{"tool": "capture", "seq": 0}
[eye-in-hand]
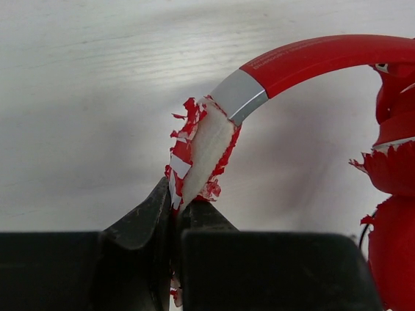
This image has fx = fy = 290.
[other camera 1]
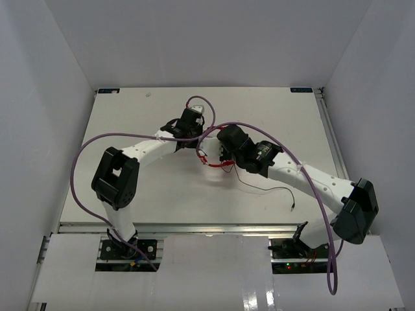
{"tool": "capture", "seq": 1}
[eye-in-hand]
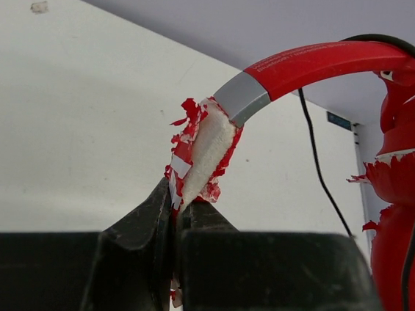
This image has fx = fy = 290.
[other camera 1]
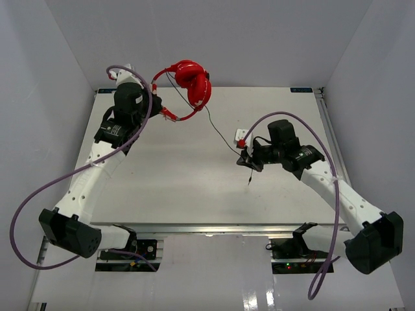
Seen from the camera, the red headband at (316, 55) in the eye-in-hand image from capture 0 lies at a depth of 9.7 cm.
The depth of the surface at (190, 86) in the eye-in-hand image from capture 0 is 21.0 cm.
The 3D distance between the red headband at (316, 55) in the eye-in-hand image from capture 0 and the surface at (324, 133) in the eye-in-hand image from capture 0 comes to 16.2 cm.
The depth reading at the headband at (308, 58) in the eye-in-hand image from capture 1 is 9.6 cm.
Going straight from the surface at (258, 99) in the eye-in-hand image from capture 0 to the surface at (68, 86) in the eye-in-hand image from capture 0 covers 14.9 cm.
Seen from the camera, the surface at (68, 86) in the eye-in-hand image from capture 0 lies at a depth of 18.9 cm.
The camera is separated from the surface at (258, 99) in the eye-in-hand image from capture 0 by 9.3 cm.
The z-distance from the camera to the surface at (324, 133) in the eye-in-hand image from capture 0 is 24.6 cm.
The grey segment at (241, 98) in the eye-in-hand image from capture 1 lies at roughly 9.4 cm from the camera.
